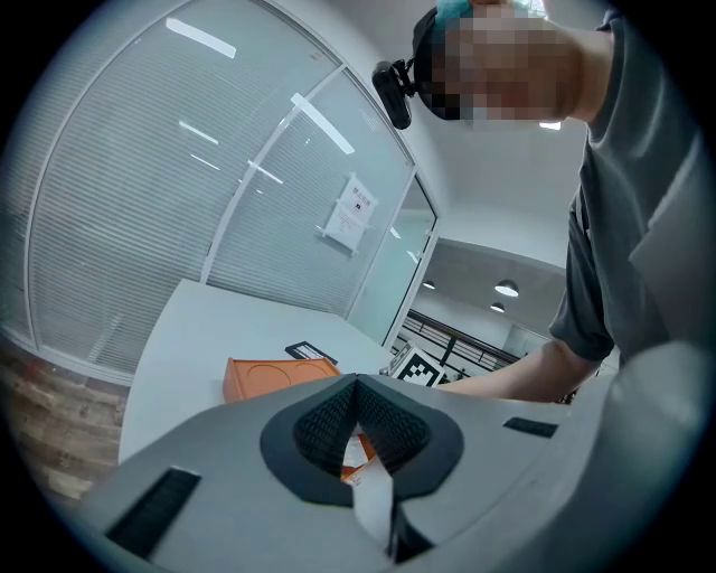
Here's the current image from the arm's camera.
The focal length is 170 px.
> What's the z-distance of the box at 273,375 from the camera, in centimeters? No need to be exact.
29
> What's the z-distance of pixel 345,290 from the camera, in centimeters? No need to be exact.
135
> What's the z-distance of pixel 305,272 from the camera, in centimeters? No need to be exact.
106
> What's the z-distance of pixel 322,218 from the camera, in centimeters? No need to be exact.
102
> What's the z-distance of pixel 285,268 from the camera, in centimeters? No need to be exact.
96
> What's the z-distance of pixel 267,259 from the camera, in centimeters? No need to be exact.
87
